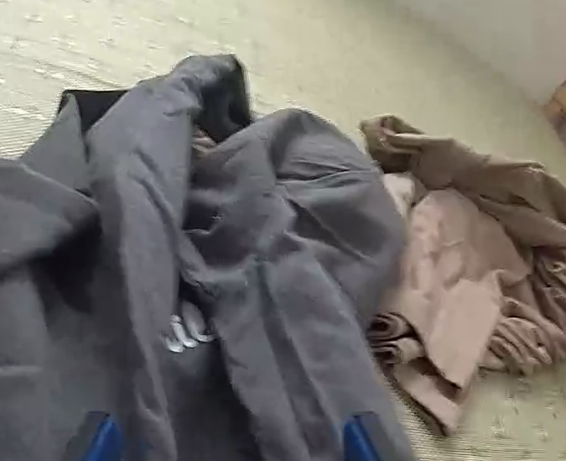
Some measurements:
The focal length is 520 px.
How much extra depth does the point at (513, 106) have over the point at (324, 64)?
21.9 inches
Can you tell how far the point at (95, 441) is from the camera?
3.5 inches
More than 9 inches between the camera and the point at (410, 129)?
yes
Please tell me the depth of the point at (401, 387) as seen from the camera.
10.9 inches
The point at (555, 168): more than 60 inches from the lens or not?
no
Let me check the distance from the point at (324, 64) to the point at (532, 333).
14.0 inches
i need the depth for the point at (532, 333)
14.7 inches
